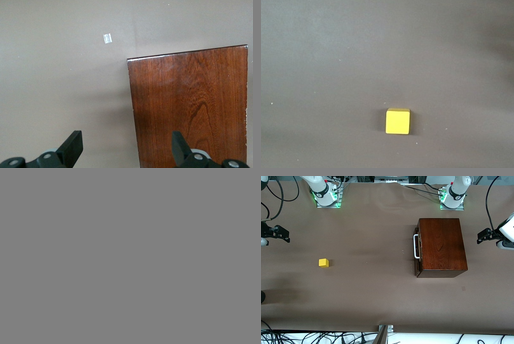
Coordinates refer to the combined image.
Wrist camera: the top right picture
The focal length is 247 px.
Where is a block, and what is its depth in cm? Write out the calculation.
Pixel: (398, 121)
Edge pixels: (398, 108), (398, 134)
Size in pixels = 134 - 108 = 26 px
True size ≈ 5.5 cm
Distance from the camera = focal length * true size / size in pixels = 247 * 5.5 / 26 = 52.2 cm
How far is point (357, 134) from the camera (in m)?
0.581
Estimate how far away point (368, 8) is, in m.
0.549
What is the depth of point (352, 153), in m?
0.586
